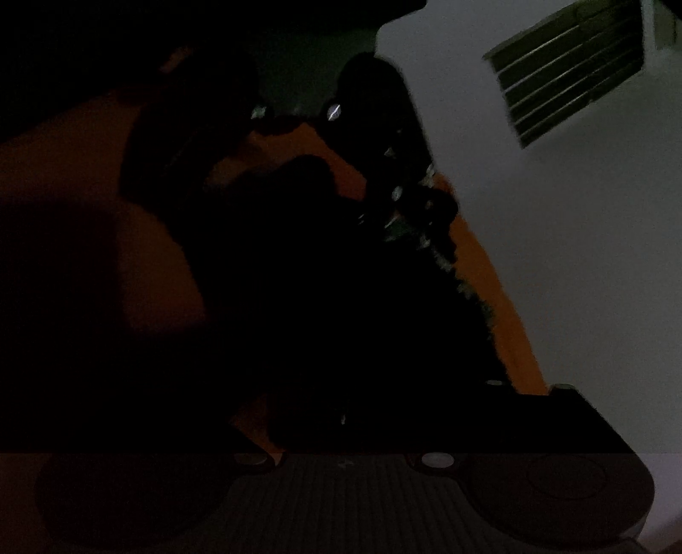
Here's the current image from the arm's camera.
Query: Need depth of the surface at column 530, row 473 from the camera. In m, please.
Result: 0.049
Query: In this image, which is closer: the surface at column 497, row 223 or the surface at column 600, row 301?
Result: surface at column 600, row 301
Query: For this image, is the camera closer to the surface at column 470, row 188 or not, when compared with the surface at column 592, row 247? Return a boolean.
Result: false
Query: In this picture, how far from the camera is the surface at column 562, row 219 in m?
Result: 0.974
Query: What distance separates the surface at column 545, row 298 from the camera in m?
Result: 0.973
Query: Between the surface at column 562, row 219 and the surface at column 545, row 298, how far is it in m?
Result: 0.319
